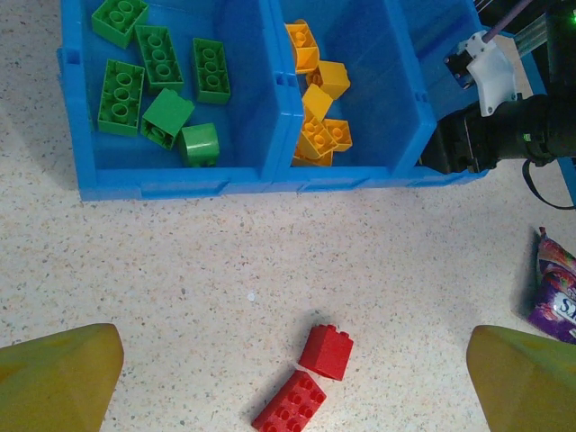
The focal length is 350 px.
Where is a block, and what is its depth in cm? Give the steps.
Location: (328, 346)
Opposite edges: (319, 373), (336, 330)
Size in the image = √((336 - 319)² + (373 - 330)²) = 46 px
Actual size ≈ 4.1 cm
Distance from the camera = focal length × actual size / size in the image = 350 × 4.1 / 46 = 31.2 cm
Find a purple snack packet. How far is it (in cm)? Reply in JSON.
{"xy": [553, 315], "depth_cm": 47.4}
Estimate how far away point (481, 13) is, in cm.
66.7
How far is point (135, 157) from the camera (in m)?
0.322
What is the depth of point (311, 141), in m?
0.359
